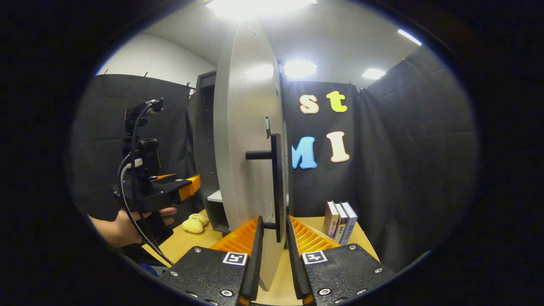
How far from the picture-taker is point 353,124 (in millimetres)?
1062

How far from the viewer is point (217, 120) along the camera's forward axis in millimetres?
107

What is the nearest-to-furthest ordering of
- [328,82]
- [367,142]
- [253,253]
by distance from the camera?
1. [253,253]
2. [367,142]
3. [328,82]

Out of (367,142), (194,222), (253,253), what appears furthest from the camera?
(367,142)

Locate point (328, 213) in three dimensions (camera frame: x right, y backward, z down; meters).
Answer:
(0.261, -0.547, 0.301)

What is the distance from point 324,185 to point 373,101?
37.09 inches

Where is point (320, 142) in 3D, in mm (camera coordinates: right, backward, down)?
(391, -1067, -131)

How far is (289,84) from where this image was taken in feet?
4.117

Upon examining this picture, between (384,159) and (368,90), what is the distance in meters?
0.748

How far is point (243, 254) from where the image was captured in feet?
0.200

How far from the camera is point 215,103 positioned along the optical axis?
0.345 ft

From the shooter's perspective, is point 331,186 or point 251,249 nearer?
point 251,249

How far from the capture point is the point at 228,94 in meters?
0.104

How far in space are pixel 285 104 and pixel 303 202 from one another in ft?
2.723

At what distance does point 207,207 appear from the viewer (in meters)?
0.425

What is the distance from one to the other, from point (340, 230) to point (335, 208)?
121 millimetres

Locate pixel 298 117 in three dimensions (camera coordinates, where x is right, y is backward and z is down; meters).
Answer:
(0.233, -1.149, -0.389)

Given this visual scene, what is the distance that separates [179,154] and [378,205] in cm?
155.5

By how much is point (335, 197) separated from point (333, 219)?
0.546 m

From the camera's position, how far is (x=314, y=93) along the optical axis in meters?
1.212

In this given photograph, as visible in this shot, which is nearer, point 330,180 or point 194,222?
point 194,222

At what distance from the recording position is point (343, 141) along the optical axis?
1043 millimetres

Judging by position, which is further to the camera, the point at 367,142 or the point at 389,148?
the point at 367,142
